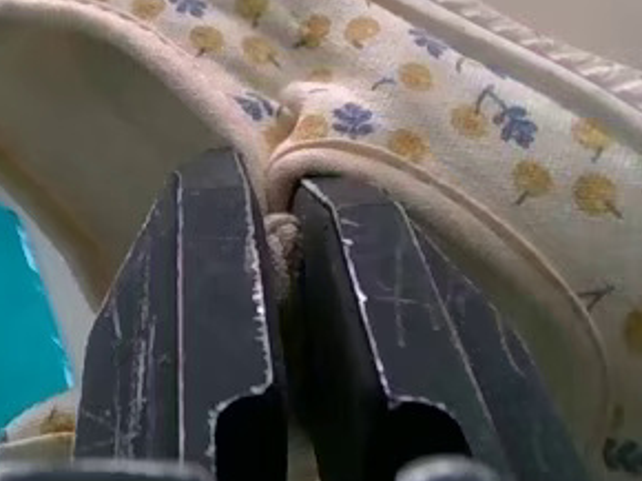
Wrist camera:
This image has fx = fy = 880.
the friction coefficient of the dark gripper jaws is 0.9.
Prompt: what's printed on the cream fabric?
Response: it has a print of little yellow and blue flowers.

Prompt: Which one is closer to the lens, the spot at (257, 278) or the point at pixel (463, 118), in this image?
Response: The spot at (257, 278), by the look of it.

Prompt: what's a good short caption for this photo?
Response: dark gripper jaws pinching printed fabric

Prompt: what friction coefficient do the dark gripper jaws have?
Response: the jaws have a friction coefficient of 0.9.

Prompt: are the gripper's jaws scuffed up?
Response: yes, they're covered in scratches and worn along the edges.

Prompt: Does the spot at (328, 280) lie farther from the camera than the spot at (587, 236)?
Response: Nope.

